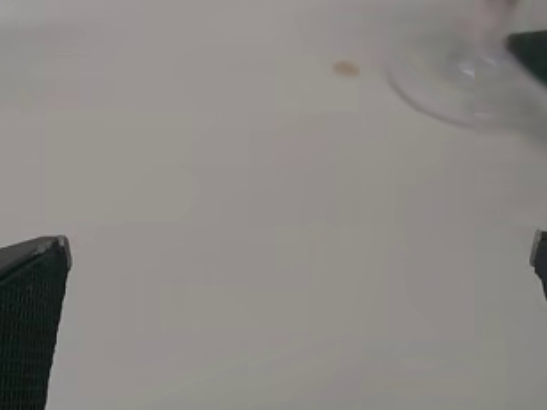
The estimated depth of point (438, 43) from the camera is 30.8cm.
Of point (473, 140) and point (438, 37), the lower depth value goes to point (473, 140).
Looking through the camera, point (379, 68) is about 29.5cm away.
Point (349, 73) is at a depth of 29.1cm.
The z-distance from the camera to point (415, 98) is 27.9cm.
